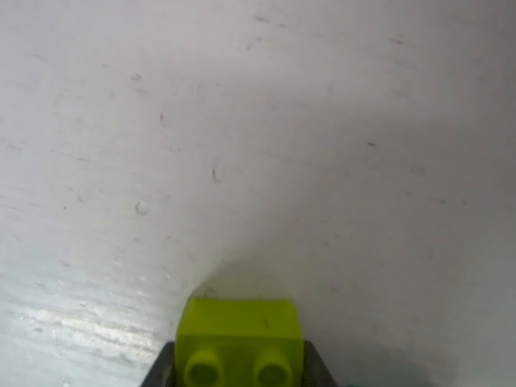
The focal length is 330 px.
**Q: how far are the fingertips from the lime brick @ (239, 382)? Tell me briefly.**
I'd put it at 1.7 centimeters.

